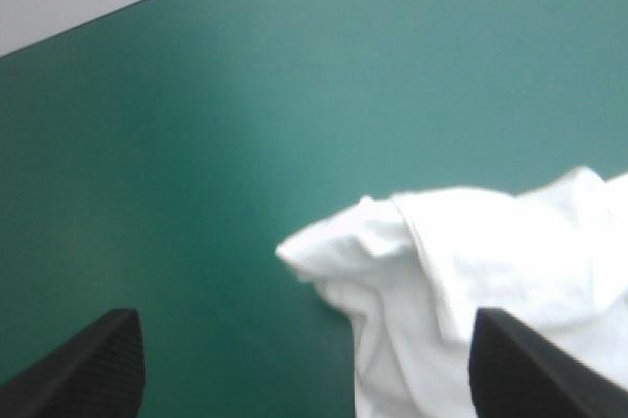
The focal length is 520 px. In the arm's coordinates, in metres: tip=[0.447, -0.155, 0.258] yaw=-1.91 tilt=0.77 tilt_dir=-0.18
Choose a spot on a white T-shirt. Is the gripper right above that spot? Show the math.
White T-shirt: pixel (418, 311)
Going straight down, the gripper lands at: (363, 390)
Offset right in the image: about 0.033 m
Offset up in the image: about 0.039 m
Image right, in the arm's axes = (cos(yaw), sin(yaw)) = (cos(-1.91), sin(-1.91)) = (-0.333, -0.943)
Image up, in the arm's axes = (-sin(yaw), cos(yaw)) = (0.943, -0.333)
Move = offset right * image right + offset up * image up = 0.033 * (-0.333, -0.943) + 0.039 * (0.943, -0.333) = (0.026, -0.044) m
Goal = tip + move = (0.447, -0.155) + (0.026, -0.044) = (0.473, -0.199) m
Length of the move = sqrt(0.026^2 + (-0.044)^2) = 0.051 m
Lined up (within 0.02 m)? 0.051 >= 0.02, so no
